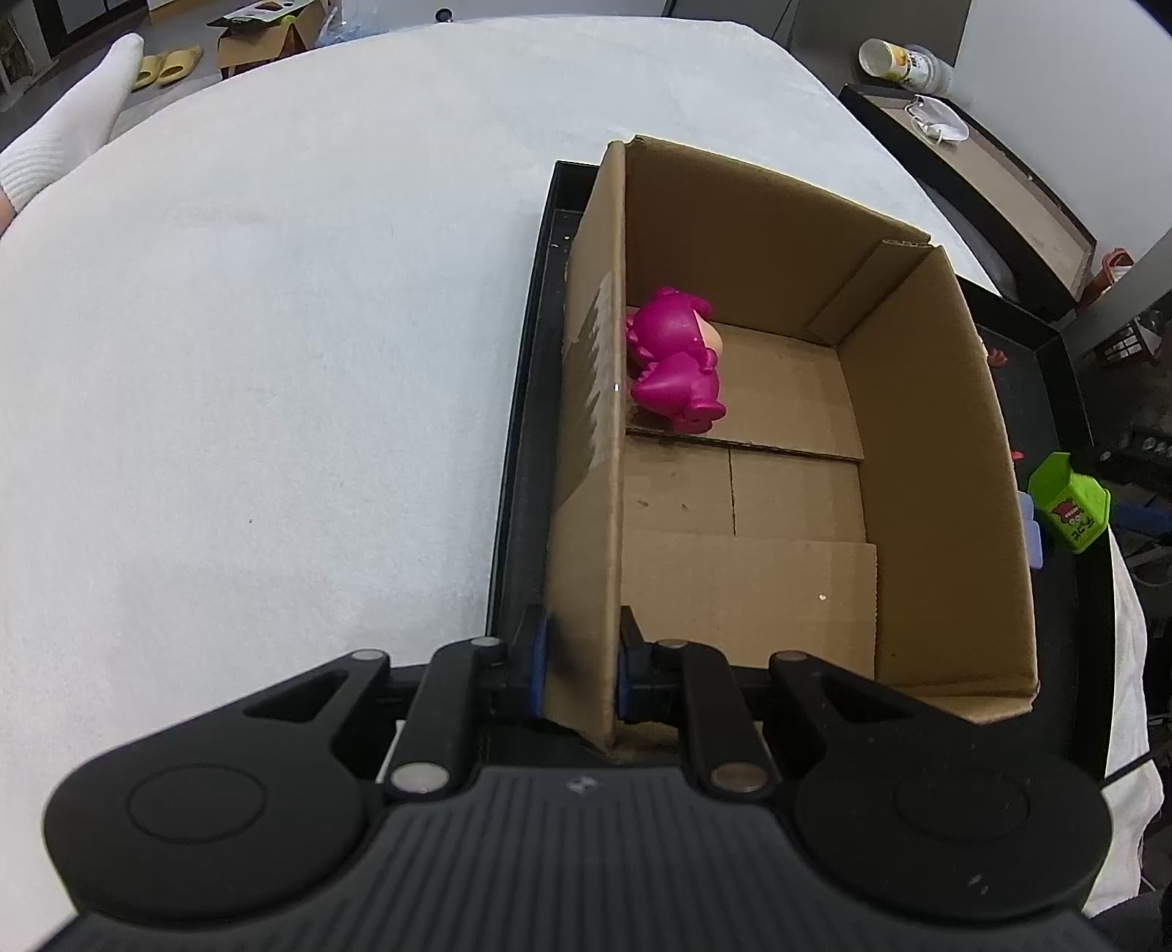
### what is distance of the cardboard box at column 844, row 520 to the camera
243 millimetres.

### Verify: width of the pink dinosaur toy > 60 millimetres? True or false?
False.

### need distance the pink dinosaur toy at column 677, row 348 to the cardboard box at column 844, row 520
116 millimetres.

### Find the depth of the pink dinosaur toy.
218 millimetres.

